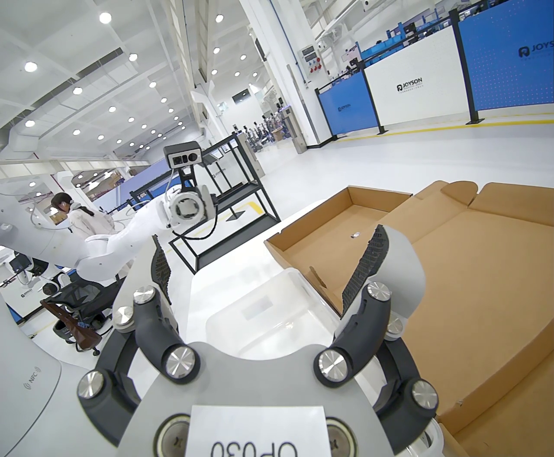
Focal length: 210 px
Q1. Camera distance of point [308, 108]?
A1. 161.1 inches

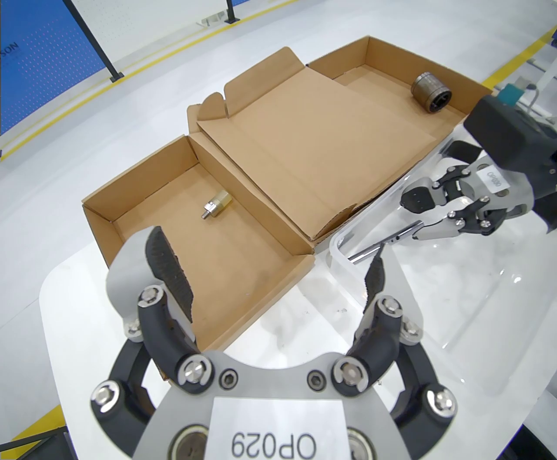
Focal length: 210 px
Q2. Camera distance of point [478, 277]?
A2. 11.1 inches

